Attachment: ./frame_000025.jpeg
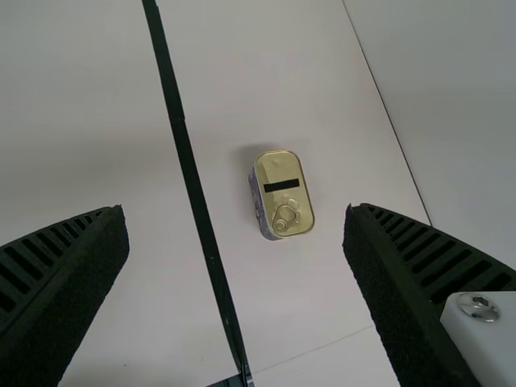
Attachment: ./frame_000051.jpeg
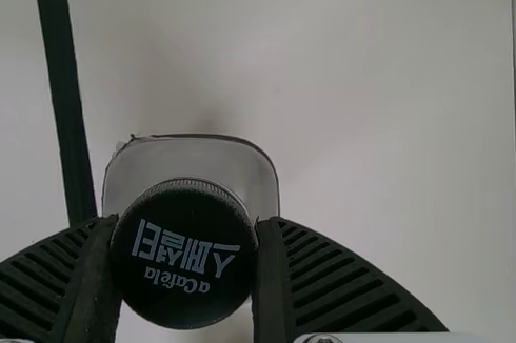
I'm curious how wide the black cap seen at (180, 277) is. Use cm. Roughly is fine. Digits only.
4
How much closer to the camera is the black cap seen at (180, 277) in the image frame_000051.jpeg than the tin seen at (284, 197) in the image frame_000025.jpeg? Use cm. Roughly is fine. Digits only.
25
